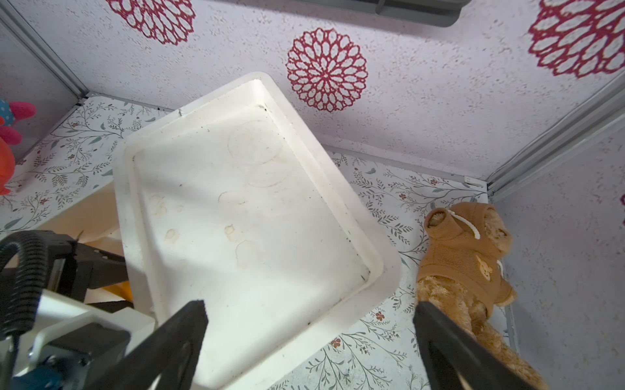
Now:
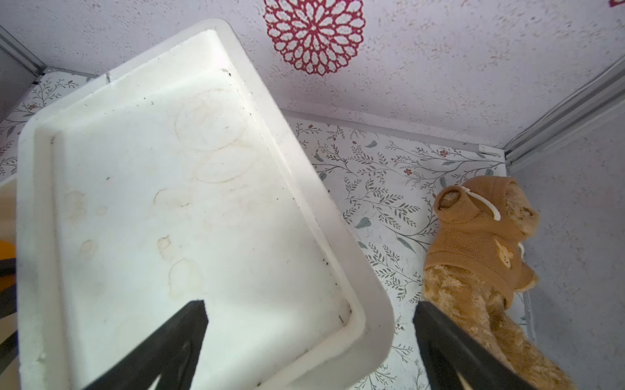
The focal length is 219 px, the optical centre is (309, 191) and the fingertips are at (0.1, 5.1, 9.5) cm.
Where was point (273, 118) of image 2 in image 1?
[309, 139]
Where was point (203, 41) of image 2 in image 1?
[249, 87]
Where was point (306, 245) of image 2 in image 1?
[333, 229]
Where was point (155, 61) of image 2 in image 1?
[215, 101]
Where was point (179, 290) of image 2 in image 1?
[244, 262]
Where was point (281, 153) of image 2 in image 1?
[317, 163]
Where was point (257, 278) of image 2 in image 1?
[300, 252]
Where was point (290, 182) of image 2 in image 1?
[321, 185]
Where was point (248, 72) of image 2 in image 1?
[288, 109]
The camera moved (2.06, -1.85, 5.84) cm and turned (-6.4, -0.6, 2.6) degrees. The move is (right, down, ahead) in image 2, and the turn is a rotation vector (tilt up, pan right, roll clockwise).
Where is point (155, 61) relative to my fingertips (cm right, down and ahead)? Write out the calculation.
Match in image 1: (215, 101)
Lens distortion: small
Without the rotation = (215, 101) rotated by (6.4, 0.6, -2.6) degrees = (208, 76)
Shift in x = 208 - 155 = 53 px
Pixels from centre = 208 - 309 = -101 px
Depth = (focal length * move right - pixels from centre * move ahead) / shift = (219 * 2.06 - (-101) * 5.84) / 53 = (451.14 - (-589.84)) / 53 = 1040.98 / 53 = 19.6 cm
Right of the camera ≈ -13.9 cm
Down from the camera ≈ -10.8 cm
Offset = (right, down, depth) - fingertips = (-13.9, -10.8, 19.6) - (0.1, 5.1, 9.5) = (-14.0, -15.9, 10.1) cm
Would the fingertips close on that exact spot? no
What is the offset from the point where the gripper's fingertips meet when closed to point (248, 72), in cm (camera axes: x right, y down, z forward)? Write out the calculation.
Match in image 1: (288, 109)
Lens distortion: small
Without the rotation = (288, 109) rotated by (6.4, 0.6, -2.6) degrees = (285, 81)
Shift in x = 285 - 248 = 37 px
Pixels from centre = 285 - 309 = -24 px
Depth = (focal length * move right - pixels from centre * move ahead) / shift = (219 * 2.06 - (-24) * 5.84) / 37 = (451.14 - (-140.16)) / 37 = 591.3 / 37 = 16.0 cm
Right of the camera ≈ -4.5 cm
Down from the camera ≈ -8.1 cm
Offset = (right, down, depth) - fingertips = (-4.5, -8.1, 16.0) - (0.1, 5.1, 9.5) = (-4.6, -13.2, 6.5) cm
Would the fingertips close on that exact spot? no
